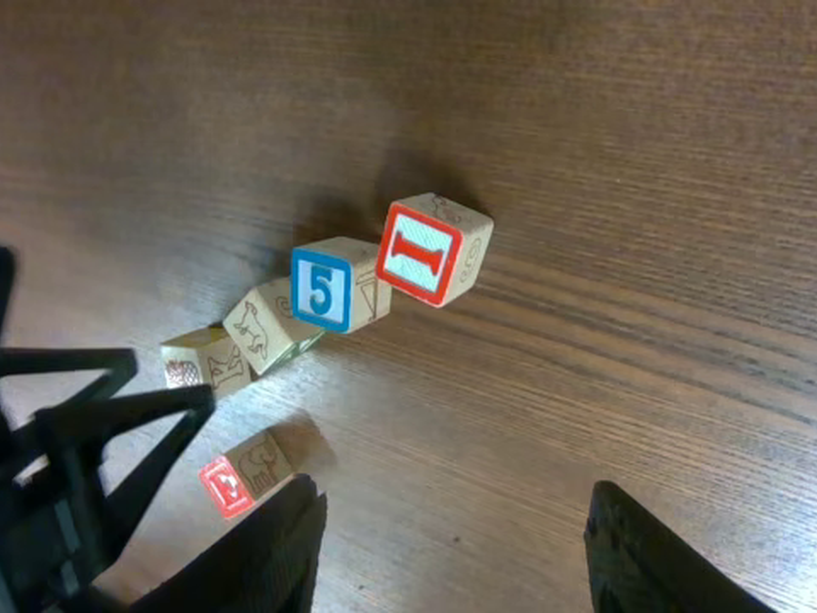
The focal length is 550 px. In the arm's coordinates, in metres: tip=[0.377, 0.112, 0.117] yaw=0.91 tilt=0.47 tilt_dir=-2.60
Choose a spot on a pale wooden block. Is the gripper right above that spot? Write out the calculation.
Pale wooden block: pixel (201, 355)
Going straight down, the gripper lands at: (597, 320)
Offset right in the image: about -0.183 m
Offset up in the image: about -0.036 m
Image right, in the arm's axes = (cos(yaw), sin(yaw)) = (cos(0.91), sin(0.91)) = (0.614, 0.790)
Image up, in the arm's axes = (-sin(yaw), cos(yaw)) = (-0.790, 0.614)
Move = offset right * image right + offset up * image up = -0.183 * (0.614, 0.790) + (-0.036) * (-0.790, 0.614) = (-0.084, -0.167) m
New position = tip + move = (0.377, 0.112) + (-0.084, -0.167) = (0.293, -0.055) m
Length of the move = sqrt((-0.084)^2 + (-0.167)^2) = 0.187 m
Lined up (within 0.02 m)? 0.187 >= 0.02, so no
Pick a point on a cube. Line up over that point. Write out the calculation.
Cube: pixel (434, 239)
Going straight down, the gripper lands at: (597, 320)
Offset right in the image: about -0.052 m
Offset up in the image: about 0.031 m
Image right, in the arm's axes = (cos(yaw), sin(yaw)) = (cos(0.91), sin(0.91)) = (0.614, 0.790)
Image up, in the arm's axes = (-sin(yaw), cos(yaw)) = (-0.790, 0.614)
Move = offset right * image right + offset up * image up = -0.052 * (0.614, 0.790) + 0.031 * (-0.790, 0.614) = (-0.056, -0.022) m
New position = tip + move = (0.377, 0.112) + (-0.056, -0.022) = (0.321, 0.090) m
Length of the move = sqrt((-0.056)^2 + (-0.022)^2) = 0.060 m
Already lined up (within 0.02 m)? 0.060 >= 0.02, so no
